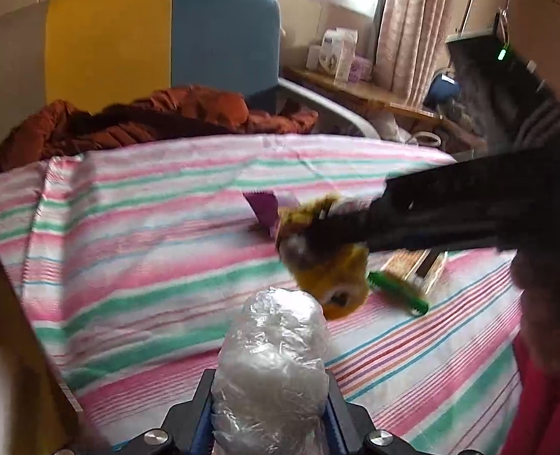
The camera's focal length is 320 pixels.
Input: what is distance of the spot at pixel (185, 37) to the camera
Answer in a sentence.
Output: From the lens, the spot at pixel (185, 37) is about 81.5 cm away.
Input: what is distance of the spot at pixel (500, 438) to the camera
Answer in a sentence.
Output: From the lens, the spot at pixel (500, 438) is about 15.4 cm away.
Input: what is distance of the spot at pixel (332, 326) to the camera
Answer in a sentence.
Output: From the lens, the spot at pixel (332, 326) is about 22.1 cm away.
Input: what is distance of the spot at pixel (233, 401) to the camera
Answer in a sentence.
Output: From the lens, the spot at pixel (233, 401) is about 8.5 cm away.
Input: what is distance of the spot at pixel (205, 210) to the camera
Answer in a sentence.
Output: From the lens, the spot at pixel (205, 210) is about 31.2 cm away.
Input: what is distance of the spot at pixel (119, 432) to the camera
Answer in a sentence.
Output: From the lens, the spot at pixel (119, 432) is about 12.8 cm away.
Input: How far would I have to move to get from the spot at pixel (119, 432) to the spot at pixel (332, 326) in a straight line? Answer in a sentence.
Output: The distance of the spot at pixel (119, 432) from the spot at pixel (332, 326) is about 16.2 cm.
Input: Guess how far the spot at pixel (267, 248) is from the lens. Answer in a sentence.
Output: The camera is separated from the spot at pixel (267, 248) by 28.2 cm.
